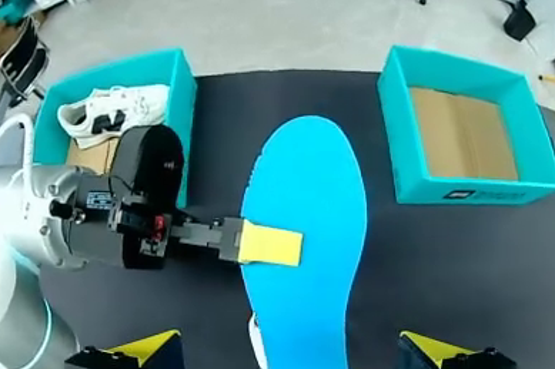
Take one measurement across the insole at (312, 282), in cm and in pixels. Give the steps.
Physical size ~ 7.3 cm
Edge pixels: (244, 282), (353, 282)
Size in pixels = 353 - 244 = 109 px
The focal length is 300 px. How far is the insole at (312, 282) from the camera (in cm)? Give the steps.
Distance = focal length * physical size / size in pixels = 300 * 7.3 / 109 = 20.1 cm
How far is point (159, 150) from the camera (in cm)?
20.7
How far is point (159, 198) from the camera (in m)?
0.212
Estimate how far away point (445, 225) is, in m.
0.566
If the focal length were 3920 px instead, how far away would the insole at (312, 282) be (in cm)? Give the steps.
Distance = focal length * physical size / size in pixels = 3920 * 7.3 / 109 = 262.5 cm
